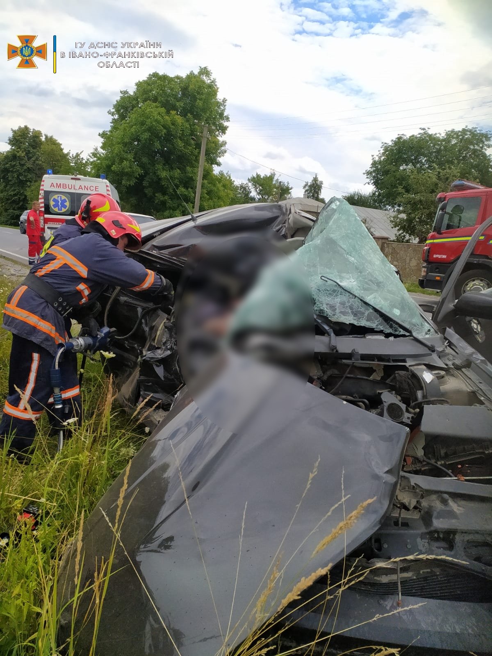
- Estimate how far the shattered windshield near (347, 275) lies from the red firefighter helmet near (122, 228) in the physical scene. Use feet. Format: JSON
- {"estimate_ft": 4.1}
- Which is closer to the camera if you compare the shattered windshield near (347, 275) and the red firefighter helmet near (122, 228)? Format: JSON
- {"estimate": "shattered windshield"}
